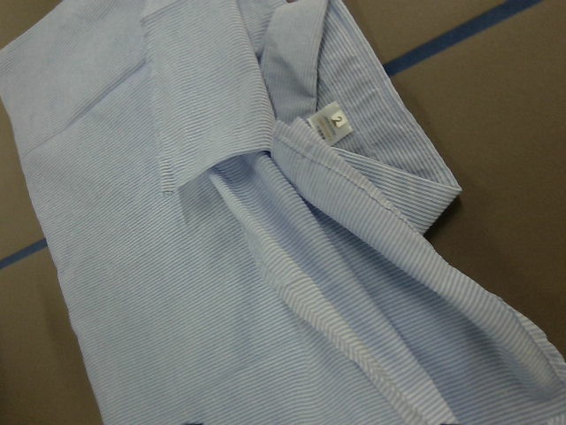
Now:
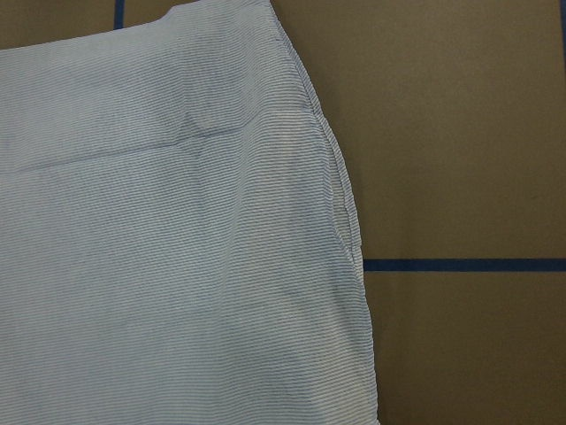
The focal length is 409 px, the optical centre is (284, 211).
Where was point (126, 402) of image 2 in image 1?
[218, 300]
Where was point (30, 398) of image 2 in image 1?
[135, 329]
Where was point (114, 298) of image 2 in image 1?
[178, 204]
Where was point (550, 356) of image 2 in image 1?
out of view
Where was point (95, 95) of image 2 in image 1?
[106, 24]
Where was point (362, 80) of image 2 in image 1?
out of view
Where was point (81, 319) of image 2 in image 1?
[156, 236]
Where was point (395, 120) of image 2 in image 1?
out of view
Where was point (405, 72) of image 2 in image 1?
out of view
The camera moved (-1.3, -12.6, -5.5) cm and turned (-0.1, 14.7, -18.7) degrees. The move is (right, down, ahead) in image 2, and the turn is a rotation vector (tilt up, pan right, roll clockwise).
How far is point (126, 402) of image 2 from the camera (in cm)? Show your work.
Match in image 1: (218, 300)
Lens distortion: small
With the camera's turn undone = (218, 300) rotated by (0.1, -14.7, 18.7) degrees = (77, 261)
Parallax in y = 261 − 402 = -141 px
Pixels from centre = 261 − 211 = 50 px
Depth = (focal length × move down − pixels from centre × move ahead) ÷ parallax = (409 × (-12.6) − 50 × (-5.5)) ÷ (-141) = (-5153.4 − (-275)) ÷ (-141) = -4878.4 ÷ (-141) = 34.6 cm
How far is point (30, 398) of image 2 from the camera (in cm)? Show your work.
Match in image 1: (135, 329)
Lens distortion: small
With the camera's turn undone = (135, 329) rotated by (0.1, -14.7, 18.7) degrees = (-35, 265)
Parallax in y = 265 − 398 = -133 px
Pixels from centre = 265 − 211 = 54 px
Depth = (focal length × move down − pixels from centre × move ahead) ÷ parallax = (409 × (-12.6) − 54 × (-5.5)) ÷ (-133) = (-5153.4 − (-297)) ÷ (-133) = -4856.4 ÷ (-133) = 36.5 cm
